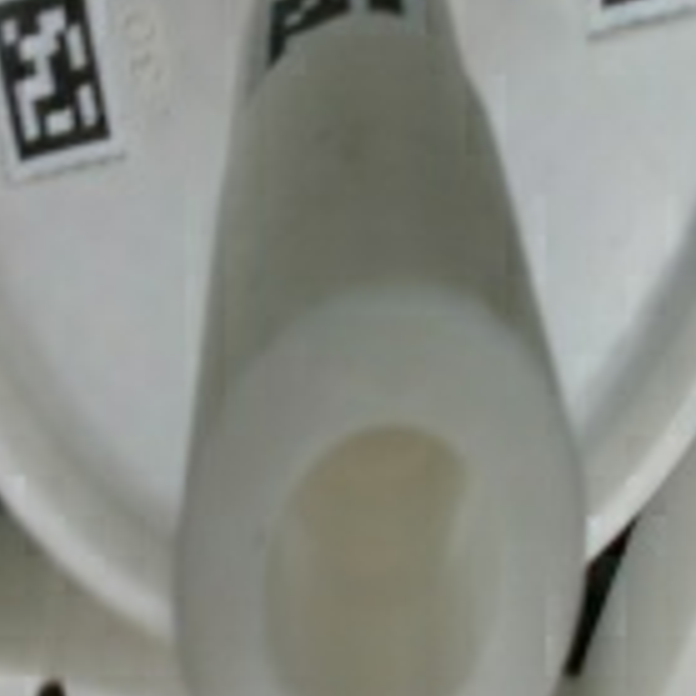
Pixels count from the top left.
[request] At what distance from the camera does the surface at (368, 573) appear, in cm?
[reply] That's 9.9 cm.
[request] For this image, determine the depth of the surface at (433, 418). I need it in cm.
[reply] I'd estimate 7.7 cm.
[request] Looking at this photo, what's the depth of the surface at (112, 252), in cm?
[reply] Close to 18.0 cm.
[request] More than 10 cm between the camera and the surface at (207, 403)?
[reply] no
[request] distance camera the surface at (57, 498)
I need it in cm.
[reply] Roughly 18.9 cm.
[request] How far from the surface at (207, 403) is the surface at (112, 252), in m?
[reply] ~0.108 m
